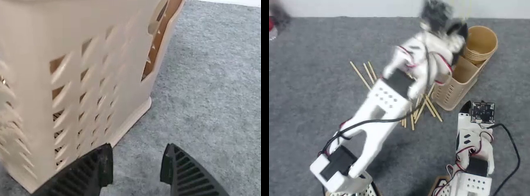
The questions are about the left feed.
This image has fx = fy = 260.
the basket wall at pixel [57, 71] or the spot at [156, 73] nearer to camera the basket wall at pixel [57, 71]
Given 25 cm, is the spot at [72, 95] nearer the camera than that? yes
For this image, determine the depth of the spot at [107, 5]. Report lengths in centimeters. 10.9 cm
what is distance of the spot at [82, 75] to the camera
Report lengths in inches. 5.0 in
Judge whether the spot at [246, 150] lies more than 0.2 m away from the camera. yes
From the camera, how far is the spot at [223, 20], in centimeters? 42.4 cm
